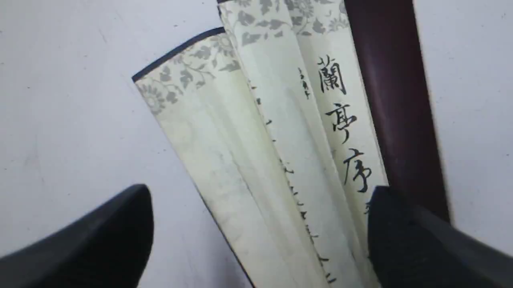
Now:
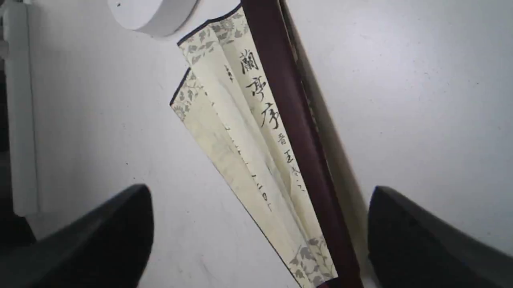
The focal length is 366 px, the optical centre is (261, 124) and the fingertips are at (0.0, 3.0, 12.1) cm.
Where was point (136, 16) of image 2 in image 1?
out of view
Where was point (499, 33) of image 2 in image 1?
out of view
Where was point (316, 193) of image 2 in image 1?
out of view
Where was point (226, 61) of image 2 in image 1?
[301, 63]
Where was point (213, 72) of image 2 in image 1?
[278, 71]
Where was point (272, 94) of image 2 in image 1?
[378, 144]
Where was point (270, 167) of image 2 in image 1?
[357, 254]
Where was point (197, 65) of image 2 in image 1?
[251, 50]
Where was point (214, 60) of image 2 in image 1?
[282, 53]
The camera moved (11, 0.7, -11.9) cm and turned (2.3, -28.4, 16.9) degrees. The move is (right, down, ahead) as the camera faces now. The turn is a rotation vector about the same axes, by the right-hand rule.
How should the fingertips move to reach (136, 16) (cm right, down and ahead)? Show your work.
In image 1: out of view, so can't triangulate
Depth by eye: about 32.1 cm
Right of the camera = (x - centre x) * depth / focal length = (136 - 261) * 32.1 / 366 = -11.0 cm
Down from the camera = (y - centre y) * depth / focal length = (16 - 124) * 32.1 / 366 = -9.5 cm
From the fingertips = (right, down, depth) - fingertips = (-11.0, -9.5, 32.1) - (0.0, 3.0, 12.1) = (-11.0, -12.5, 20.0) cm
Is that point where the fingertips would close? no
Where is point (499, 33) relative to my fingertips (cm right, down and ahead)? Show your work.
In image 1: out of view, so can't triangulate
Depth by eye: about 15.5 cm
Right of the camera = (x - centre x) * depth / focal length = (499 - 261) * 15.5 / 366 = 10.1 cm
Down from the camera = (y - centre y) * depth / focal length = (33 - 124) * 15.5 / 366 = -3.9 cm
From the fingertips = (right, down, depth) - fingertips = (10.1, -3.9, 15.5) - (0.0, 3.0, 12.1) = (10.1, -6.9, 3.4) cm
Is that point where the fingertips would close? no
